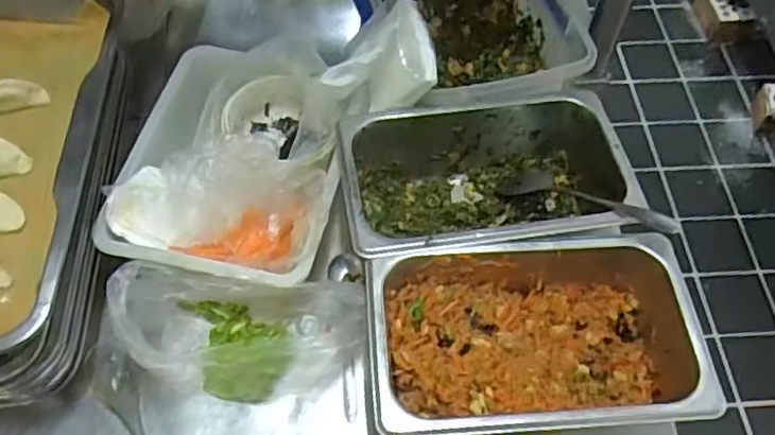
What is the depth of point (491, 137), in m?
0.612
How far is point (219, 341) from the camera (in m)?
0.529
